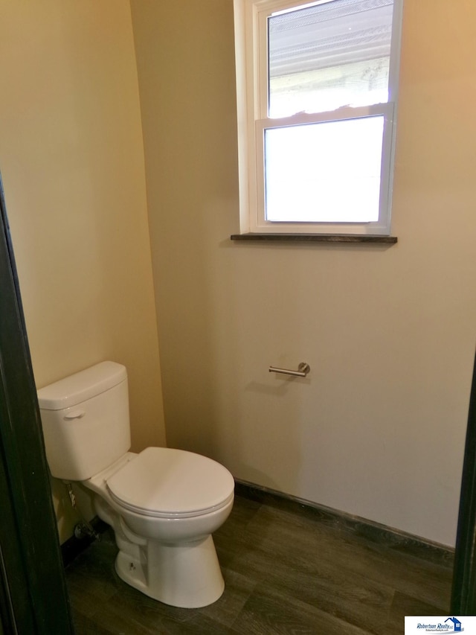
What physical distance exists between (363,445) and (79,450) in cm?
113

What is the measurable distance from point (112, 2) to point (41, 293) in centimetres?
121

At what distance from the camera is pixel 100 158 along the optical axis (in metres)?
1.73

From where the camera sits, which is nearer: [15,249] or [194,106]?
[15,249]

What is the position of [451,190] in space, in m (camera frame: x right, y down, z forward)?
(0.71, -0.42, 1.40)

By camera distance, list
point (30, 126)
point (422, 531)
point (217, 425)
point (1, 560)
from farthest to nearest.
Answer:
point (217, 425) > point (422, 531) > point (30, 126) > point (1, 560)

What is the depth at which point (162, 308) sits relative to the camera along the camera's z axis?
6.92 ft

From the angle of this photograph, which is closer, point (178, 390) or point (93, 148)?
point (93, 148)

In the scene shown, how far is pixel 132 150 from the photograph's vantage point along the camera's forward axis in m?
1.89

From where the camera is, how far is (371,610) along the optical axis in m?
1.50

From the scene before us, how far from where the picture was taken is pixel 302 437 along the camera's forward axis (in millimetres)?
1898

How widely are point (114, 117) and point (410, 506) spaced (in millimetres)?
2026

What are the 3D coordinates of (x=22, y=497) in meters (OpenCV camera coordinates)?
(-0.44, 0.37, 0.86)

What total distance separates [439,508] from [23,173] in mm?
1984

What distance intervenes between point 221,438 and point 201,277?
2.69 ft

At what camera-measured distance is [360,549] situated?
1772 millimetres

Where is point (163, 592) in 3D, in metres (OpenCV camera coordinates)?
(-0.28, 1.01, 1.55)

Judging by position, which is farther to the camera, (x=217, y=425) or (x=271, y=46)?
(x=217, y=425)

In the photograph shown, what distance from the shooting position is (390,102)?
148cm

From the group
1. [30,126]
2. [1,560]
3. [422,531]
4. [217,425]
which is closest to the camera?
[1,560]

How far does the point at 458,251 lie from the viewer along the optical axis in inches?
56.2

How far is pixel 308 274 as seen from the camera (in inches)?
67.7

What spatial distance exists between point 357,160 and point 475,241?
52 cm
